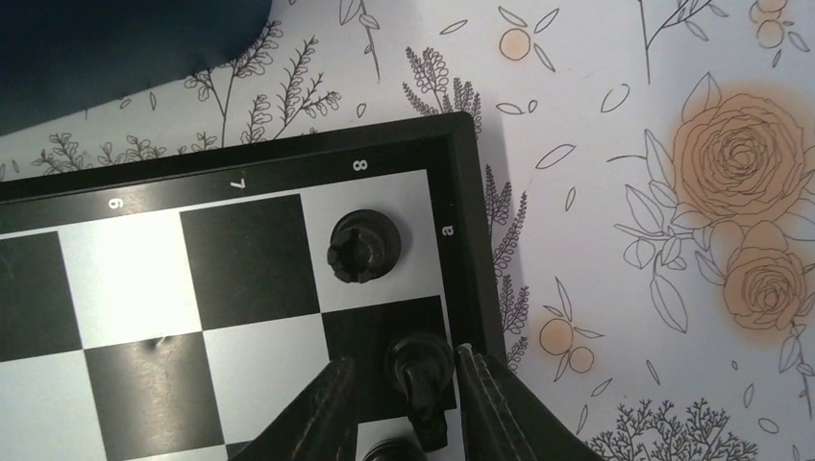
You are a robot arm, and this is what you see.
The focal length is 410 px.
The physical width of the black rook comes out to 1.8 cm.
